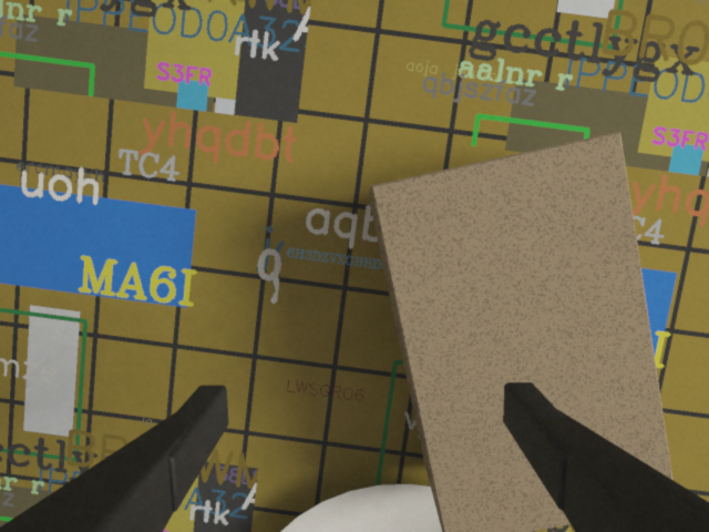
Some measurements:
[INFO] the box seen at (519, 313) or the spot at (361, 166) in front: the box seen at (519, 313)
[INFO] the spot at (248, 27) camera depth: 21 cm
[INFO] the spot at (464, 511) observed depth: 17 cm
